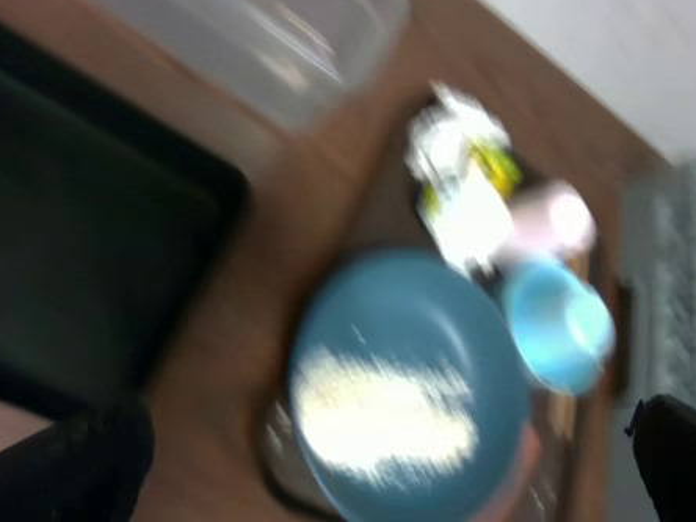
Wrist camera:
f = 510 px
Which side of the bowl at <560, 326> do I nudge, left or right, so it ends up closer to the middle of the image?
right
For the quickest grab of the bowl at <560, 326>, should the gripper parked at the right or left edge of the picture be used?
right
